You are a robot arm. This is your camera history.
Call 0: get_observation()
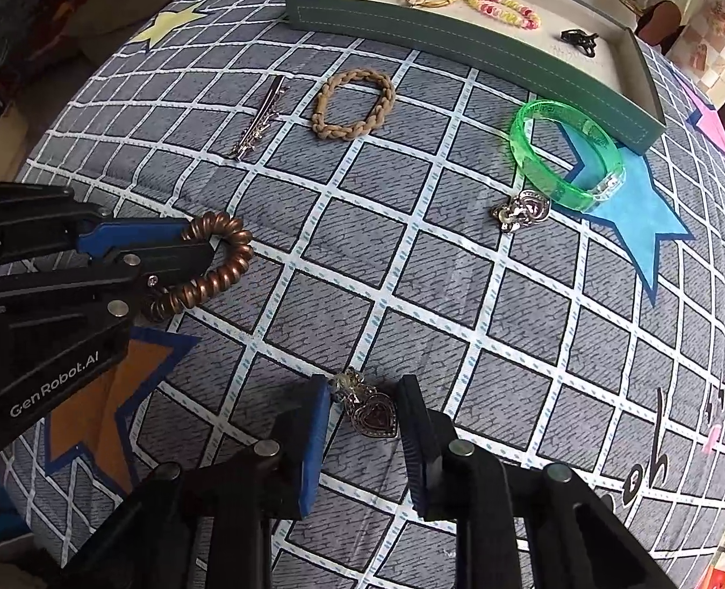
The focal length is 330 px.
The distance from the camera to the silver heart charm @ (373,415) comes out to 122 mm.
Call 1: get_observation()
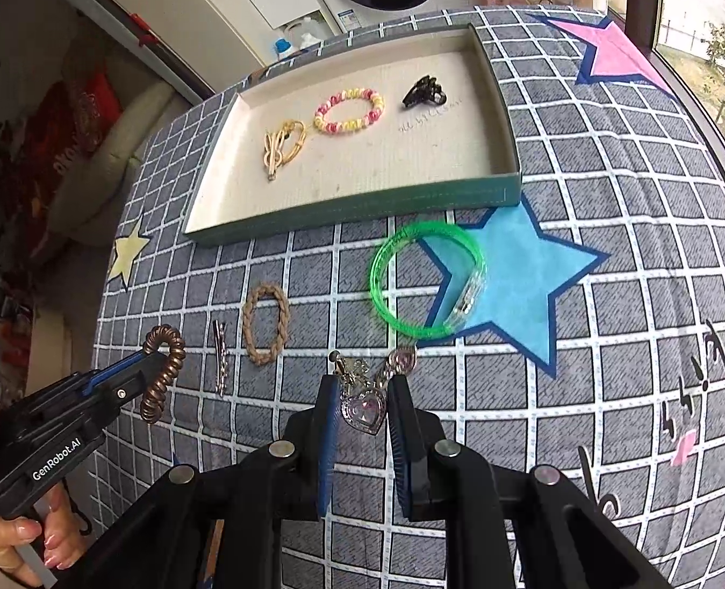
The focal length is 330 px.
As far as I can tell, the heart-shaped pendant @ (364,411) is 127 mm from the camera.
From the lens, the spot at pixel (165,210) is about 373 mm away.
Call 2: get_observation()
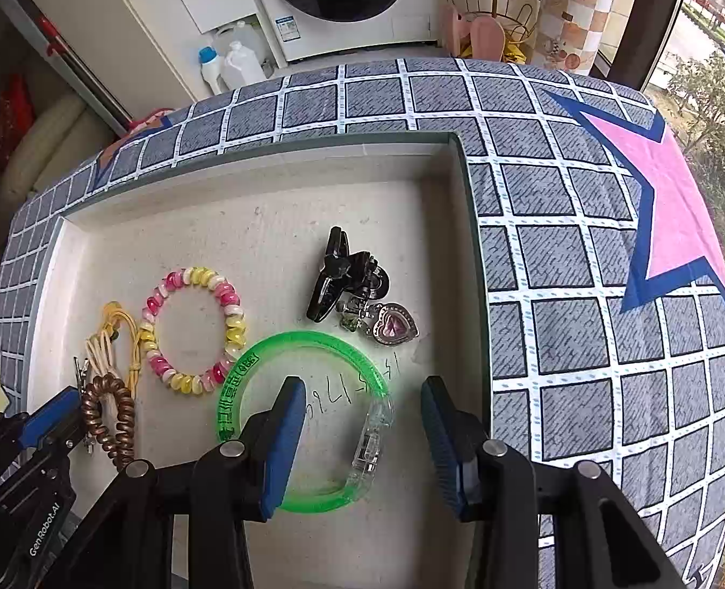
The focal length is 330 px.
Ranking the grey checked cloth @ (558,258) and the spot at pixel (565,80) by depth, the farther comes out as the spot at pixel (565,80).
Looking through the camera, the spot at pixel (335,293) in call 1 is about 237 mm away.
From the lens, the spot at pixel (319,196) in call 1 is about 267 mm away.
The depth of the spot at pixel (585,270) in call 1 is 175 mm.
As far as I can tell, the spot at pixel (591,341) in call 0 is 129 mm from the camera.
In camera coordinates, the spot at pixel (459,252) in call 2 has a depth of 141 mm.
